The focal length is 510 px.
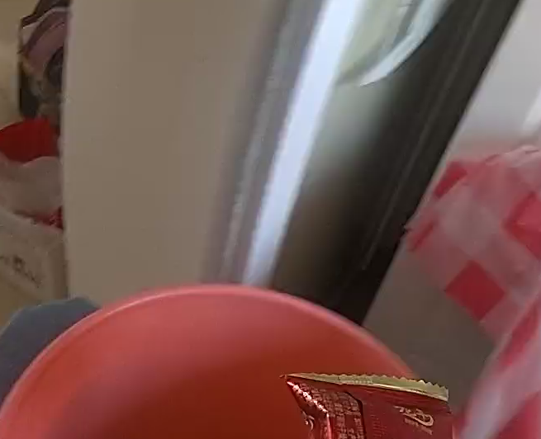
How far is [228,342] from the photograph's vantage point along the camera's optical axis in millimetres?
263

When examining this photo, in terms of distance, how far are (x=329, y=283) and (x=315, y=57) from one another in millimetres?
614

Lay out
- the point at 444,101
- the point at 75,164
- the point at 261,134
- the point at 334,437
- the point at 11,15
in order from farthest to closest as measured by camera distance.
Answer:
the point at 11,15 > the point at 444,101 > the point at 75,164 > the point at 261,134 > the point at 334,437

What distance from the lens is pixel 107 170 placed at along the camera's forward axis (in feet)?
1.359

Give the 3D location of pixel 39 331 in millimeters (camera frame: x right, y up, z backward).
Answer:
(-121, -50, -239)

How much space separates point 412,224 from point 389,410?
0.494m

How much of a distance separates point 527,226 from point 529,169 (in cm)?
6.1

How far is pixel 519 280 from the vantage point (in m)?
0.490

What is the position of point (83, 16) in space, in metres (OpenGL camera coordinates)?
(-0.155, 0.170, -0.373)

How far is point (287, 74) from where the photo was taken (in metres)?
0.252

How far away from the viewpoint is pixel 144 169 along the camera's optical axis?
0.370 m

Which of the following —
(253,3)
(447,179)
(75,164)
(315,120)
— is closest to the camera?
(253,3)

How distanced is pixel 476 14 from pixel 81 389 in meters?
0.605

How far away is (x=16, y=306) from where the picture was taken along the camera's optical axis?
34.09 inches

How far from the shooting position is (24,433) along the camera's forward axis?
0.579 ft

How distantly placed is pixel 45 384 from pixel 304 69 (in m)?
0.187

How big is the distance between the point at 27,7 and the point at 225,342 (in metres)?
2.805

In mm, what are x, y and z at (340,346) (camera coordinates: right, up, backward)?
(36, -65, -252)

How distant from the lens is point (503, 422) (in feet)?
0.885

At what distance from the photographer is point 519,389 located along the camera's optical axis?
271 mm

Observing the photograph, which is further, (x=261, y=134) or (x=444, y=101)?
(x=444, y=101)

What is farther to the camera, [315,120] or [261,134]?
[315,120]

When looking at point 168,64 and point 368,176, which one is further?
point 368,176
